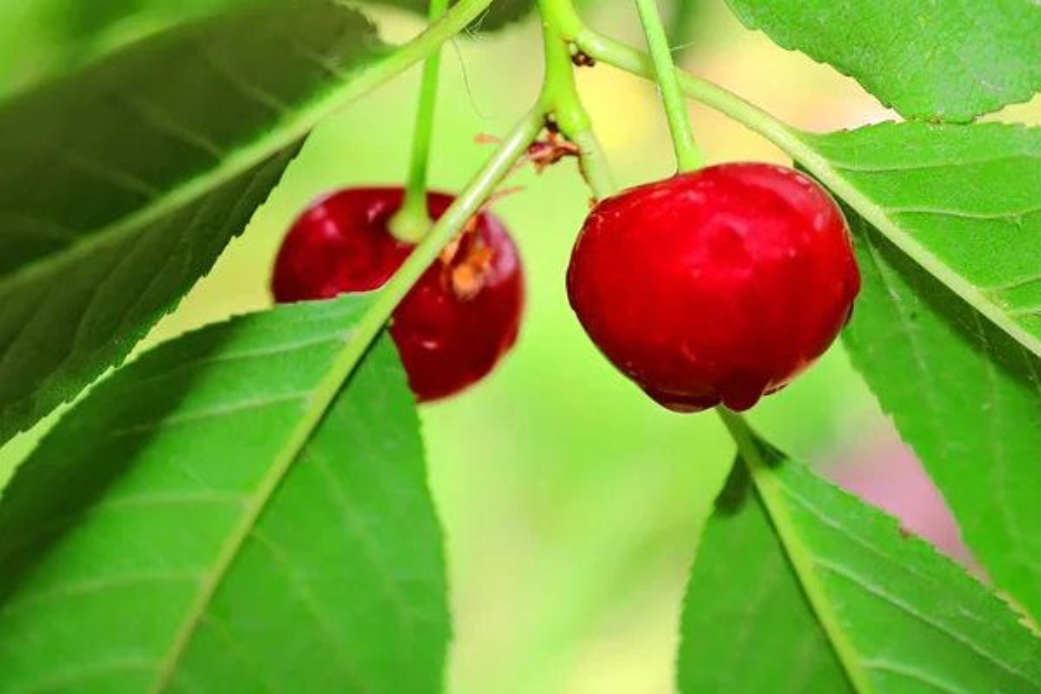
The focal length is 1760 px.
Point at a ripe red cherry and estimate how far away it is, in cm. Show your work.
Position in the image: (713, 281)
Edges: (571, 306), (852, 257)
Span in pixels = √((852 − 571)² + (306 − 257)²) = 285 px
Real span ≈ 2.0 cm
Distance = focal length × real span / span in pixels = 1760 × 2.0 / 285 = 12.4 cm
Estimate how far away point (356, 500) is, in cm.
14.2
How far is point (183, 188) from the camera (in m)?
0.123
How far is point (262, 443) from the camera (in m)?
0.139
